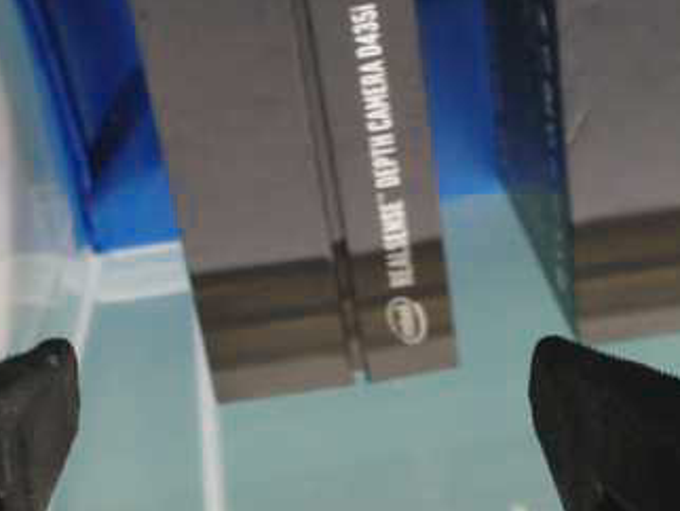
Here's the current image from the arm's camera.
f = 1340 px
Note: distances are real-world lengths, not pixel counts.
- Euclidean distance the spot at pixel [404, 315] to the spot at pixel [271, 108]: 55 millimetres
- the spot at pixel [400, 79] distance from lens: 268 millimetres
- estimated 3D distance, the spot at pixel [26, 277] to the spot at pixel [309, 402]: 70 millimetres
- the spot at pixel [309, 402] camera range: 308 millimetres
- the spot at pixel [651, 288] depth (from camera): 293 millimetres
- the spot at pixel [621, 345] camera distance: 302 millimetres
